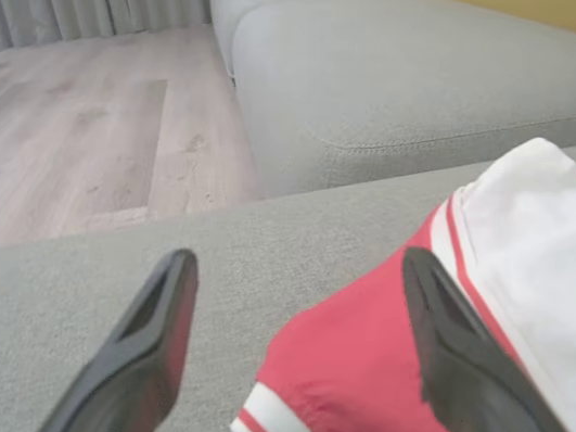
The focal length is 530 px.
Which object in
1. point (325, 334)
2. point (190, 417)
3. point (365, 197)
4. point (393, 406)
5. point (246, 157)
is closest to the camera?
point (393, 406)

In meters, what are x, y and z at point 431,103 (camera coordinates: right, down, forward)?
(0.166, -0.130, 0.611)

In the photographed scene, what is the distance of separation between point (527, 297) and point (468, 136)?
1.368 feet

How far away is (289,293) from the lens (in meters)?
0.272

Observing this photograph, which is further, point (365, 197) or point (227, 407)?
point (365, 197)

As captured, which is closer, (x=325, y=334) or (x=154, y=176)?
(x=325, y=334)

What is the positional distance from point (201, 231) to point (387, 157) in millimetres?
276

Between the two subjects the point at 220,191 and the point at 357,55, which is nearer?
the point at 357,55

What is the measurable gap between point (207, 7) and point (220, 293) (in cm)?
338.1

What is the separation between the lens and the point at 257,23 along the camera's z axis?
124.9cm

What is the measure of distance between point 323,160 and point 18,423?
1.393 feet

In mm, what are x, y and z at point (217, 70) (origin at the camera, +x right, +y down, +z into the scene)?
(-304, -634, 2303)

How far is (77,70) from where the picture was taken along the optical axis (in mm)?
2539

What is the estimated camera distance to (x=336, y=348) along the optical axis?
0.176 meters

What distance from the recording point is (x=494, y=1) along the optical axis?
1.213 m

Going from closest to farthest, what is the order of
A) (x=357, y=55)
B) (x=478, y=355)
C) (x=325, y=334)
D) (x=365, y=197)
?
(x=478, y=355) → (x=325, y=334) → (x=365, y=197) → (x=357, y=55)

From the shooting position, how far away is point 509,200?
0.774 feet

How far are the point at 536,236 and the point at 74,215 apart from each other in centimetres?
115.0

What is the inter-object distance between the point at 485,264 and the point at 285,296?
0.102 meters

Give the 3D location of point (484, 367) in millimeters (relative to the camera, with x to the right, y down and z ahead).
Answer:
(29, 22, 77)

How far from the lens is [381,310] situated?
0.189 meters

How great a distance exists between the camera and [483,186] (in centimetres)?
24.2

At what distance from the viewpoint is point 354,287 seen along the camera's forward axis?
0.685 feet
